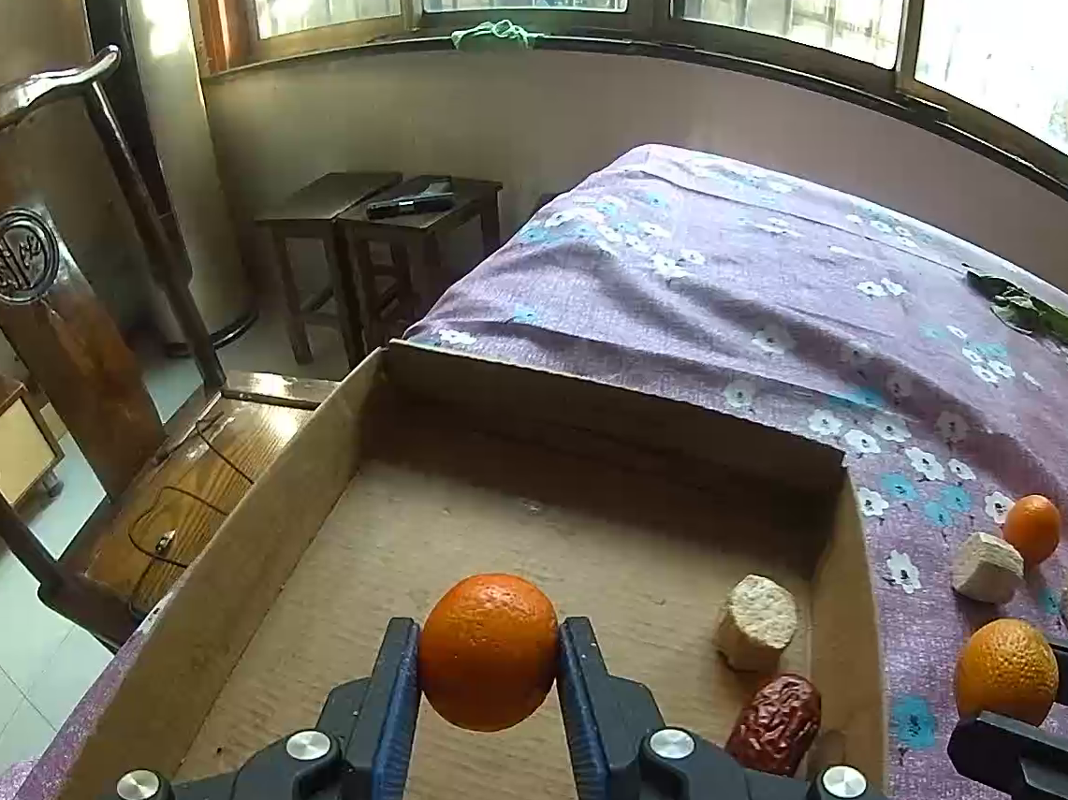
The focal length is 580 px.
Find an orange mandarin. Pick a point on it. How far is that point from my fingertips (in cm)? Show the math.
Where the fingertips would meet: pixel (489, 633), depth: about 13.1 cm
Orange mandarin: pixel (488, 651), depth: about 10.7 cm
Forward = object depth - fingertip depth = 10.7 - 13.1 = -2.4 cm
Right of the fingertips: about 0.0 cm
Down from the fingertips: about -0.3 cm
Straight-line distance = sqrt(forward^2 + right^2 + down^2) = sqrt((-2.4)^2 + 0.0^2 + (-0.3)^2) = 2.4 cm
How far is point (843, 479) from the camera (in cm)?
20.2
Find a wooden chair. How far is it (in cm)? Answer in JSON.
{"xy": [22, 341], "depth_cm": 44.1}
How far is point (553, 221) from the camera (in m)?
0.413
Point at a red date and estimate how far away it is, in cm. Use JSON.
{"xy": [776, 724], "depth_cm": 14.2}
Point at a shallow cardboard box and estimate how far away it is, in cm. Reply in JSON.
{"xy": [303, 509], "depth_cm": 20.7}
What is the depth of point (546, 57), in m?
1.068
